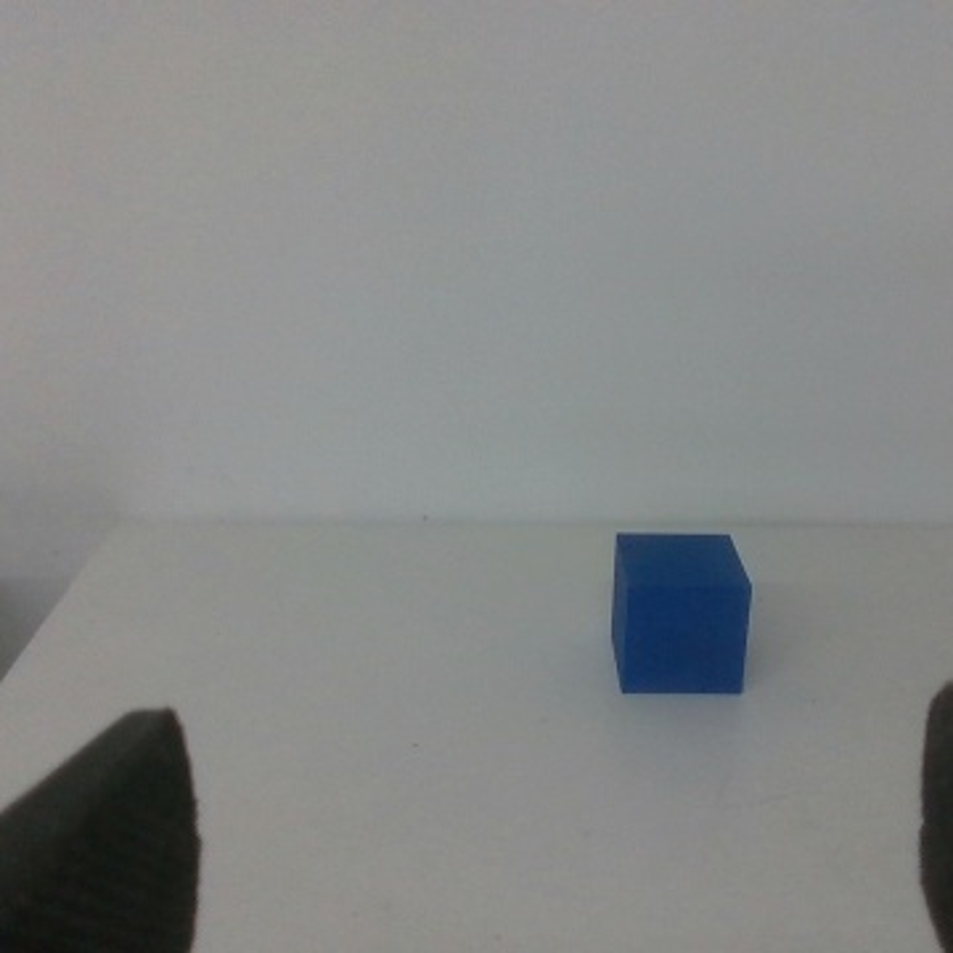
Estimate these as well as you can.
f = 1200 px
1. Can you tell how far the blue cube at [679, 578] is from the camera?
About 48.8 cm from the camera.
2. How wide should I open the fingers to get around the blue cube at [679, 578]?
My estimate is 5.4 cm.
